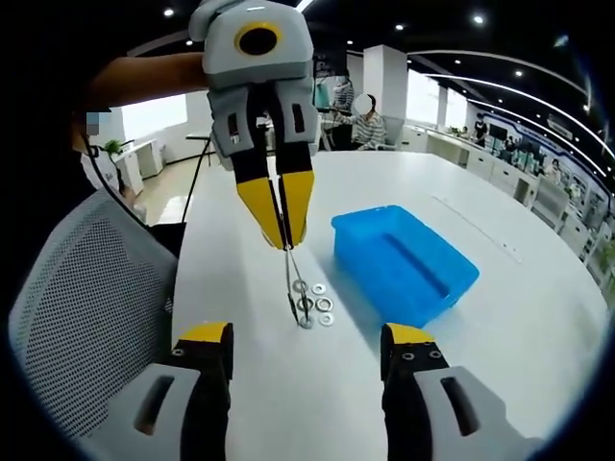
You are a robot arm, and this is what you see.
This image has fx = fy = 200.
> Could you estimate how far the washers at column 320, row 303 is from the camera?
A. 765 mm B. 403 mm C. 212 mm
C
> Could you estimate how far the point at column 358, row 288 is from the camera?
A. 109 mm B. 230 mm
B
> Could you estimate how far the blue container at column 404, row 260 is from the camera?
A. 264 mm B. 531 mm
A
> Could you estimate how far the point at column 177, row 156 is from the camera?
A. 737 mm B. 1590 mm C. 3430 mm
C
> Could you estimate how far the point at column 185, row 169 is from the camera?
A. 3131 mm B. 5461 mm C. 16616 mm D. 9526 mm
A
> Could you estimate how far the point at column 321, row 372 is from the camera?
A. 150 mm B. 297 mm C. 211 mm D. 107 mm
A
